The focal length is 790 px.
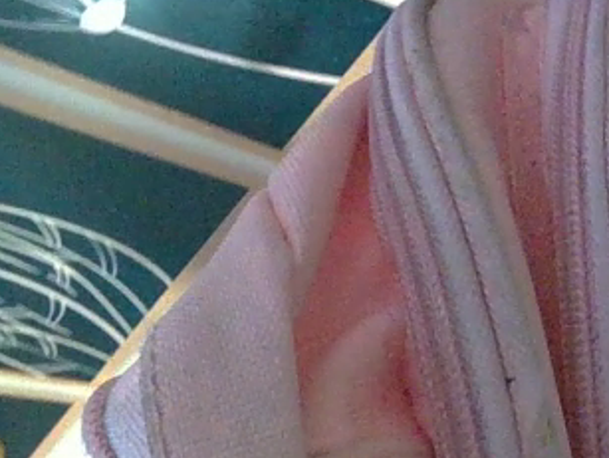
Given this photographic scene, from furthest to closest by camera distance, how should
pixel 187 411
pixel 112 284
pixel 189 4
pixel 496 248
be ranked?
pixel 112 284 > pixel 189 4 > pixel 496 248 > pixel 187 411

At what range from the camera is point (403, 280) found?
0.111 m

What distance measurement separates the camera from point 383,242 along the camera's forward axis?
112mm

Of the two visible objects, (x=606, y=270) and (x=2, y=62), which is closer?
(x=606, y=270)

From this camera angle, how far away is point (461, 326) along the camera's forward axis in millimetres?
106

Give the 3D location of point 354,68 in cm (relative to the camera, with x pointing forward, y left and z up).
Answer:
(55.3, -3.5, 11.1)

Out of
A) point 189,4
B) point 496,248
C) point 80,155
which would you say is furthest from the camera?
point 80,155

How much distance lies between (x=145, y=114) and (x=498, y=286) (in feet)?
1.533

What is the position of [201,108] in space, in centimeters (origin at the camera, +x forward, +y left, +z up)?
(55.1, 7.1, 8.3)

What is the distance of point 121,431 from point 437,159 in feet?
0.189

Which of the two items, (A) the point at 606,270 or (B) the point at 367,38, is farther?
(B) the point at 367,38

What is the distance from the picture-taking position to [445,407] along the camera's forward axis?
10.3cm

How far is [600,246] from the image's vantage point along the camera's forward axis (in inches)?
4.81

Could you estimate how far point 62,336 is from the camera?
0.718 metres

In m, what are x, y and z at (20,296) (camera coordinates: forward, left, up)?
(0.661, 0.240, -0.058)

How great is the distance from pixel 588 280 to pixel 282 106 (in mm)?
457

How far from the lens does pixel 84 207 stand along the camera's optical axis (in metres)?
0.599

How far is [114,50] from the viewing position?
503mm

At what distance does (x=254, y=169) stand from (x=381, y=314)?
0.503 meters

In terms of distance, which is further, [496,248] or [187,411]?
[496,248]

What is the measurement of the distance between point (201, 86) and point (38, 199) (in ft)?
0.508

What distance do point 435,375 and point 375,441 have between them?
0.042ft

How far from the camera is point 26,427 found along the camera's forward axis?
82.8 centimetres
